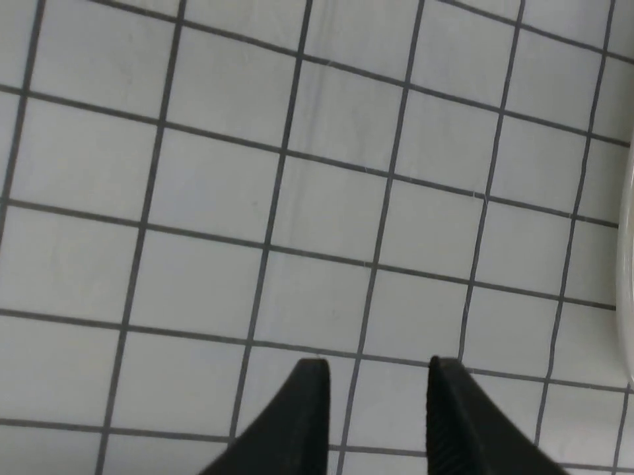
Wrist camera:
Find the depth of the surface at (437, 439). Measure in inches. 4.0
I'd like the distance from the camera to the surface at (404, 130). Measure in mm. 258
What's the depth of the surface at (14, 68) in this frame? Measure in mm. 225
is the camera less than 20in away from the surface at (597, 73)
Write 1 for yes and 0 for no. 1
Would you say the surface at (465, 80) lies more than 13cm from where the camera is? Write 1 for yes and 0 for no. 1
